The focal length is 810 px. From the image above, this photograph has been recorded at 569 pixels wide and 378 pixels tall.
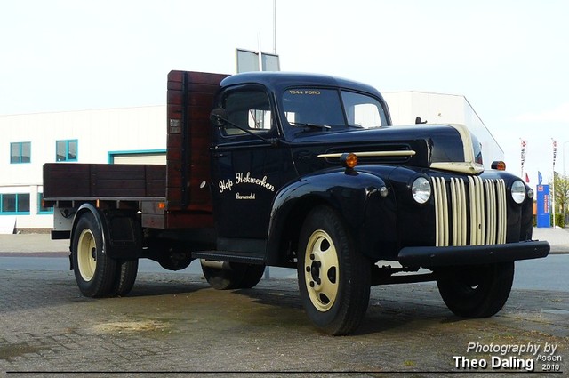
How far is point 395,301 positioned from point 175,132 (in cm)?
301

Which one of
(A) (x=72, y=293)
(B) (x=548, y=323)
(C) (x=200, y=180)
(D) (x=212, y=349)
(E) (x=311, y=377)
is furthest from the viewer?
(A) (x=72, y=293)

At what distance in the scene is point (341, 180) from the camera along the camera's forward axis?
634cm

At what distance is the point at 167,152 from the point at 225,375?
380 cm

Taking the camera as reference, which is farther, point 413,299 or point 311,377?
point 413,299

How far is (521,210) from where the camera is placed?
685cm

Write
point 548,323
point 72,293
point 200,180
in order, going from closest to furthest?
point 548,323, point 200,180, point 72,293

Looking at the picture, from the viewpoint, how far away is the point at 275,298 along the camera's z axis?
939 cm

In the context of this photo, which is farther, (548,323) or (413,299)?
(413,299)

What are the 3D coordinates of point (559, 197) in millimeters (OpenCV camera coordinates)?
(22823, 737, 67250)

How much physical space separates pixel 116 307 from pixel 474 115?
39.6 m

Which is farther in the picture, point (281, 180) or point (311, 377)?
point (281, 180)

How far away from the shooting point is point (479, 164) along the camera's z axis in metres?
6.85

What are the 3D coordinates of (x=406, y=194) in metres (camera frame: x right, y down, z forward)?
(0.93, 0.04, 6.14)

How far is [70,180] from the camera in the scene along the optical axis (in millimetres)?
10625

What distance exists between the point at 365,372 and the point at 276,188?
9.27 feet

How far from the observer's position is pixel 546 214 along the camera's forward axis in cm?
4512

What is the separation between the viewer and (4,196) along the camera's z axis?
48.6 m

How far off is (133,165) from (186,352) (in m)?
5.43

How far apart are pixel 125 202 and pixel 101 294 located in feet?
3.71

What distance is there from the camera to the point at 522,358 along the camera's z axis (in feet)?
17.8

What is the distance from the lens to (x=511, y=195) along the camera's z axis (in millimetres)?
6746

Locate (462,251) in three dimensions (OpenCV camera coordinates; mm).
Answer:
(1360, 475, 6188)
